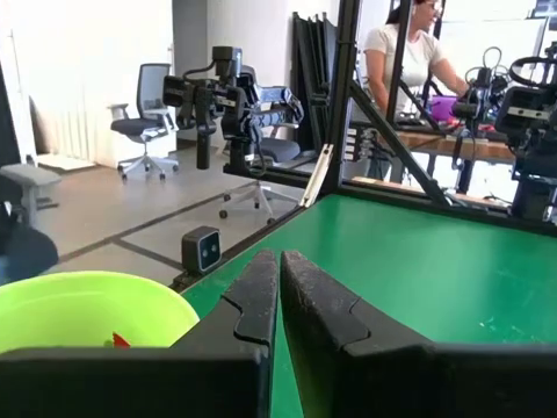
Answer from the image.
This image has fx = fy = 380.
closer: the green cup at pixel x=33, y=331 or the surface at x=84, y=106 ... The green cup at pixel x=33, y=331.
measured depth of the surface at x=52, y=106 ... 366 cm.
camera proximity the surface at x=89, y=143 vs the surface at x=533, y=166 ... The surface at x=533, y=166.
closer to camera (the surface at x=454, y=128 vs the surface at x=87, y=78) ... The surface at x=454, y=128.
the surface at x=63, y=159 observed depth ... 386 cm.
